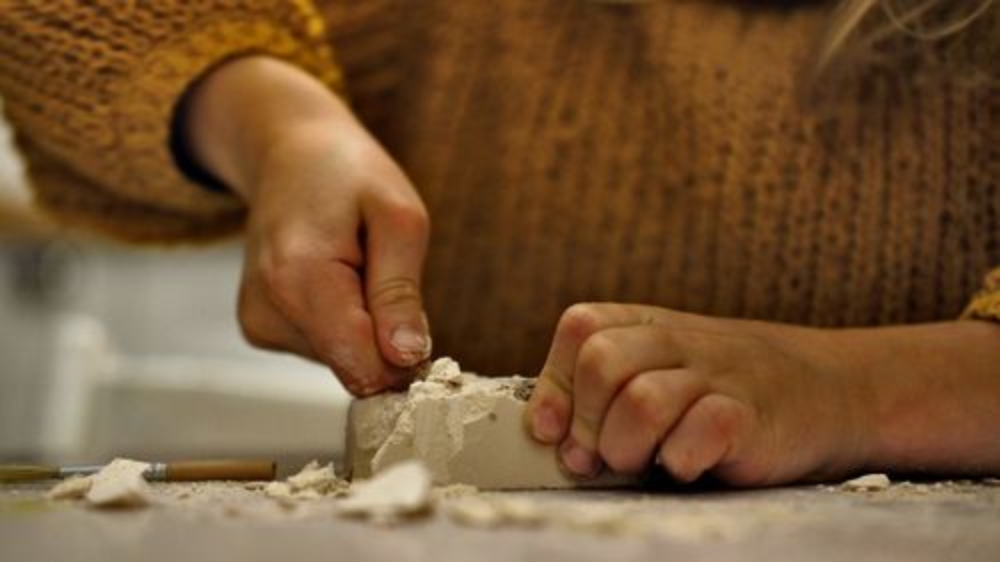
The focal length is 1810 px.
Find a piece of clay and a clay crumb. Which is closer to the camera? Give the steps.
Piece of clay: at (457, 433), depth: about 53.8 cm
Clay crumb: at (391, 495), depth: about 45.7 cm
Compare the depths: 45.7 < 53.8
Closer: clay crumb
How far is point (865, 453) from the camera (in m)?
0.554
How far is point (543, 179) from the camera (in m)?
0.754
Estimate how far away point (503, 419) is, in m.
0.534
